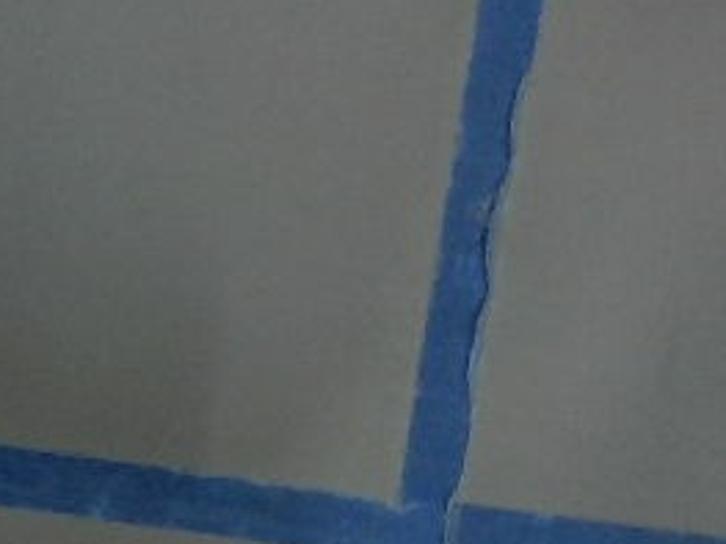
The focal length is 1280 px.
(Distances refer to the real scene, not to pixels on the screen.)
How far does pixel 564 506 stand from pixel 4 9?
0.389 ft

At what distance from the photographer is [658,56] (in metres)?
0.20

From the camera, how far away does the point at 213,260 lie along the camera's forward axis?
0.20 m

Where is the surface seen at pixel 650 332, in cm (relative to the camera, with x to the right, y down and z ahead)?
(4.6, 1.0, 20.8)

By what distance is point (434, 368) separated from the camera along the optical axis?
8.09 inches

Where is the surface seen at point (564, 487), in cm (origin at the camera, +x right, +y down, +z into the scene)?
(3.3, 3.5, 20.9)

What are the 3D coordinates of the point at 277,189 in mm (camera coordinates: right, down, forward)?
(-13, -13, 201)

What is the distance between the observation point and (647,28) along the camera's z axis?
20.3cm

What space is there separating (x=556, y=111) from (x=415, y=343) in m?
0.04

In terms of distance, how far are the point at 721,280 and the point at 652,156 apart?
0.02 metres

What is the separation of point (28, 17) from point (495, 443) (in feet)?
0.33

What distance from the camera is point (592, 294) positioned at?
0.21m

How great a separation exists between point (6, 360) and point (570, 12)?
10.4 centimetres

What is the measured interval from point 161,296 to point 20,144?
3.2 cm

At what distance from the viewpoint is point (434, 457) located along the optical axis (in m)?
0.21

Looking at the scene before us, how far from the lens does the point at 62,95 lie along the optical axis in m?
0.20

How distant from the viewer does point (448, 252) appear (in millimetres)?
204

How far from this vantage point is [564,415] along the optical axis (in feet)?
0.68
